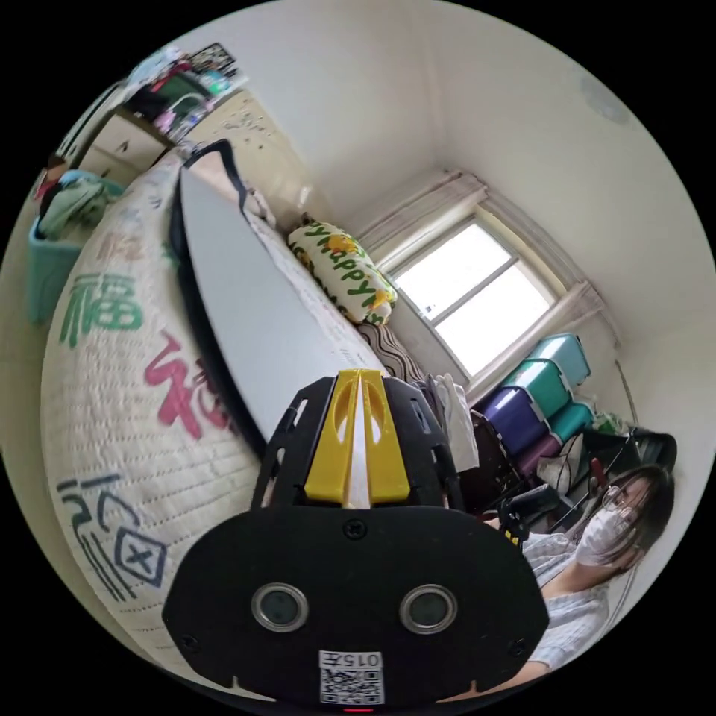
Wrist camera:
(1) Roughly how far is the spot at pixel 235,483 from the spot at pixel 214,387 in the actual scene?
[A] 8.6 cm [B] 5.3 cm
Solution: [A]
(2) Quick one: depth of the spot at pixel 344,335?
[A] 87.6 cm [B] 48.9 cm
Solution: [A]
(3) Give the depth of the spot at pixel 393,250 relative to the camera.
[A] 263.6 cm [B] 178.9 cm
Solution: [B]
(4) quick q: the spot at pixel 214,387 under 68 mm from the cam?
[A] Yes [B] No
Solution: [B]
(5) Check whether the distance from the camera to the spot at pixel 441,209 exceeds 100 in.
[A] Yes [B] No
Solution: [B]
